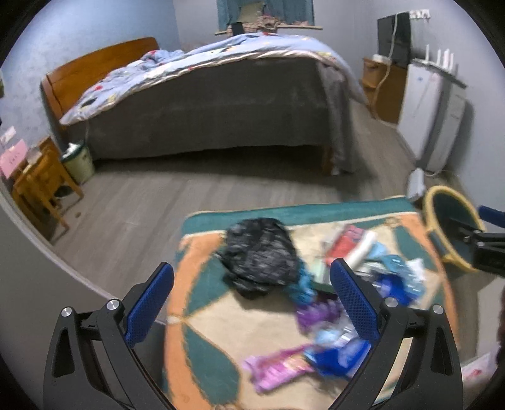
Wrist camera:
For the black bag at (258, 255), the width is 11 centimetres.
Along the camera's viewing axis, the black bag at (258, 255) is 29 centimetres out.
